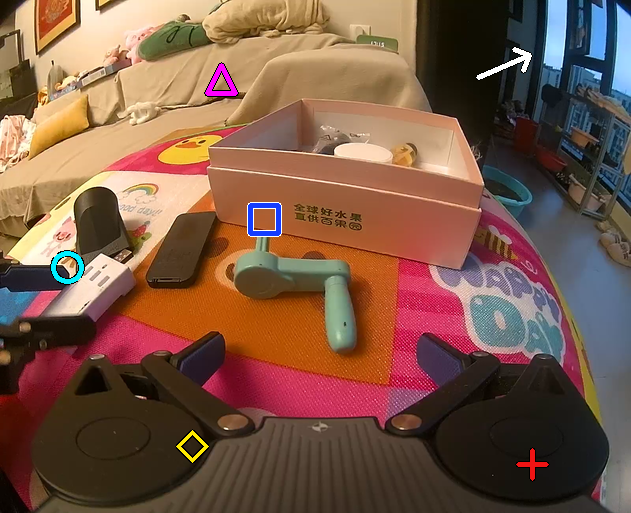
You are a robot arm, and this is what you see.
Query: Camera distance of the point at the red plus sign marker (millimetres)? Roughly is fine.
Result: I'd say 34 millimeters.
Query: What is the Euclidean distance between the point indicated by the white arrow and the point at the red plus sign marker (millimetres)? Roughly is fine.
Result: Looks like 3995 millimeters.
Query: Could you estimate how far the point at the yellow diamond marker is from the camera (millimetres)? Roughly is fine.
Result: Approximately 44 millimeters.
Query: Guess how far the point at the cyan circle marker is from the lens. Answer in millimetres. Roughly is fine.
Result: About 199 millimeters from the camera.
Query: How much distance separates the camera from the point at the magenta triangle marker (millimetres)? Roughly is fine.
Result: Maybe 964 millimeters.
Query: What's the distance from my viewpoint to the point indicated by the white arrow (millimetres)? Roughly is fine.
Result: I'd say 2068 millimeters.
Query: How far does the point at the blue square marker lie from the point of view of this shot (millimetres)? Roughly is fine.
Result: 223 millimeters.
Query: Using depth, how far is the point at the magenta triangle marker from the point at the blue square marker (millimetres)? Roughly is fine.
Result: 1087 millimeters or so.
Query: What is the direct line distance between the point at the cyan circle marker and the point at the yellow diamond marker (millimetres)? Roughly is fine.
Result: The distance is about 265 millimeters.
